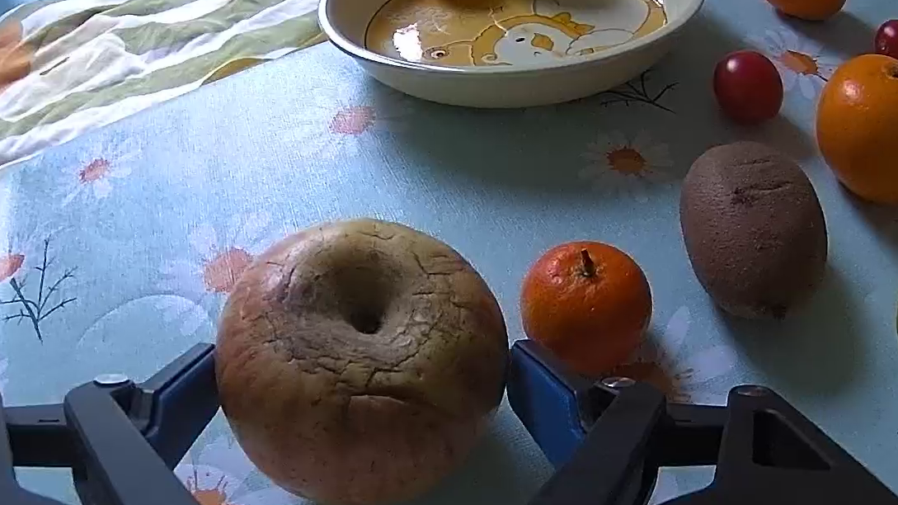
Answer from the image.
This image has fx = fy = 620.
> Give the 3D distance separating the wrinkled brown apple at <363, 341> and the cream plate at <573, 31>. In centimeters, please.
23.0 cm.
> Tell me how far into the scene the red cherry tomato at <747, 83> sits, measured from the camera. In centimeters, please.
21.0 cm.
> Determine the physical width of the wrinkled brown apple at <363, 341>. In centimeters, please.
6.1 cm.
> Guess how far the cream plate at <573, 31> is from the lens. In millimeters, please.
288 mm.
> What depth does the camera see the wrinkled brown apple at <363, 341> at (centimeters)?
12.0 cm.
